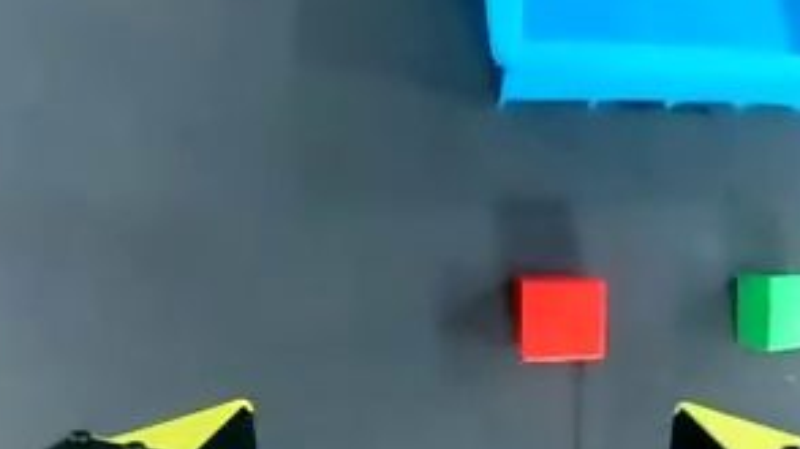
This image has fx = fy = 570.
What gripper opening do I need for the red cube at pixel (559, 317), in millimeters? I'd put it at 34 mm.
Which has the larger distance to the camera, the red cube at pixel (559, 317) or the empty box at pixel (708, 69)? It's the red cube.
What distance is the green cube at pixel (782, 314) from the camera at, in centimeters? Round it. The green cube at pixel (782, 314) sits about 20 cm away.
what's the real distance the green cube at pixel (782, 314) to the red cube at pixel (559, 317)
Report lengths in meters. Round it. Approximately 0.09 m.
